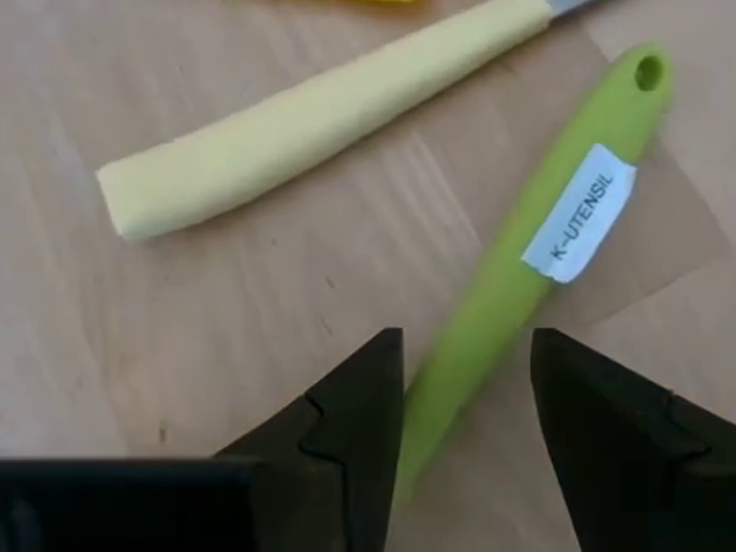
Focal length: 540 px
Suppose the picture is mirrored left-to-right. Is the green spoon near (519, 289) then to the right or left of the cream-handled knife near (316, 119)?
left
Someone named the side of the green spoon near (519, 289) that the cream-handled knife near (316, 119) is on and got it wrong. Which side did they name, right or left?
right
